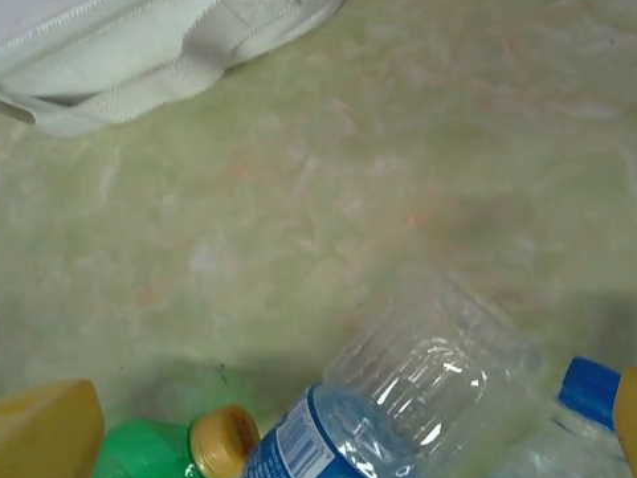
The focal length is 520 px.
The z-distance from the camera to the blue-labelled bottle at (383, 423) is 7 inches.
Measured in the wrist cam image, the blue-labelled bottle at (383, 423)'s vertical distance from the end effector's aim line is 3 inches down.
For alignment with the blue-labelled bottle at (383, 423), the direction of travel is right.
